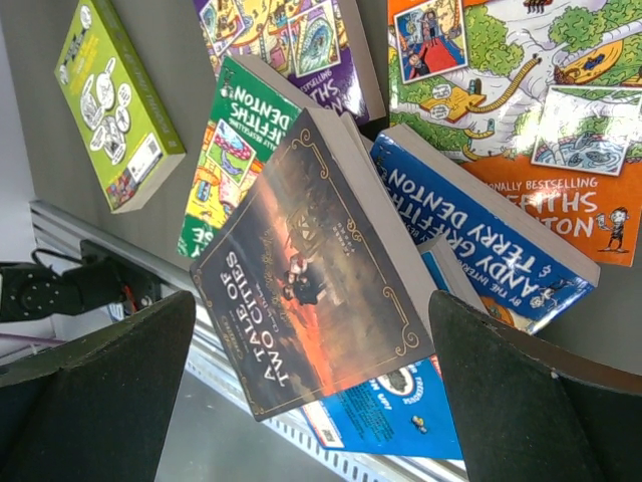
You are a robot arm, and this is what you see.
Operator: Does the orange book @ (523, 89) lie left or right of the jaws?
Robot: Right, I think.
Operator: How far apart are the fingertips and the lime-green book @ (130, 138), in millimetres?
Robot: Looks like 357 millimetres.
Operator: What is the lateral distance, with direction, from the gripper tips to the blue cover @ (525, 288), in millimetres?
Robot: Close to 108 millimetres to the right.
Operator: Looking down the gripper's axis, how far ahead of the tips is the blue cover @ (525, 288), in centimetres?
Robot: 3.0 centimetres.
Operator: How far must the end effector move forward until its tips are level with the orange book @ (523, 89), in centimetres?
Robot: 10.9 centimetres ahead.
